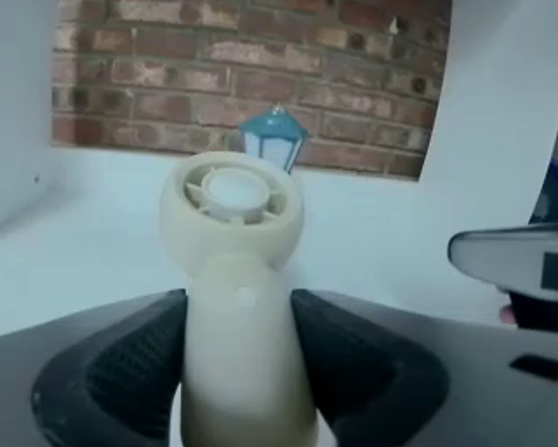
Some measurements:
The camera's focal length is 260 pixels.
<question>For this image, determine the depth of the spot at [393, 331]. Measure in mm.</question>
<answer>74</answer>
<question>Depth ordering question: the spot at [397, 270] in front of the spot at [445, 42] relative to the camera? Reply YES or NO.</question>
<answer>YES.</answer>
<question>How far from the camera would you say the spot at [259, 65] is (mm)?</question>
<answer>426</answer>
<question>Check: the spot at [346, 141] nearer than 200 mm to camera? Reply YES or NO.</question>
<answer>NO.</answer>
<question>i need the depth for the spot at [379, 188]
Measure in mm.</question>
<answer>512</answer>
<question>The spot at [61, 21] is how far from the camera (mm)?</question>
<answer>292</answer>
